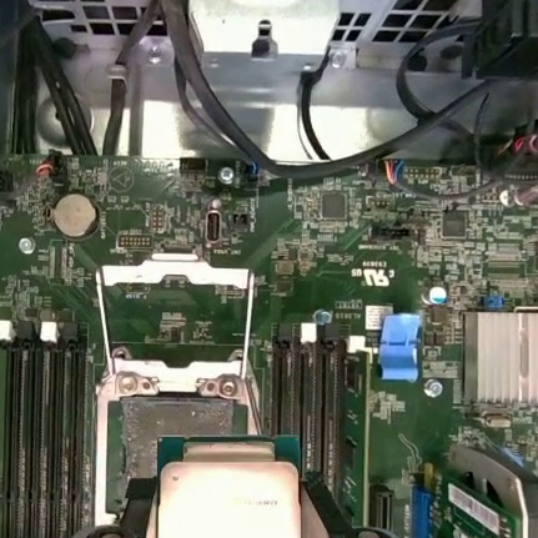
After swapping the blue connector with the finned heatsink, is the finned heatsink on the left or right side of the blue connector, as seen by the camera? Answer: left
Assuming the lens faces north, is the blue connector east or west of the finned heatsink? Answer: west
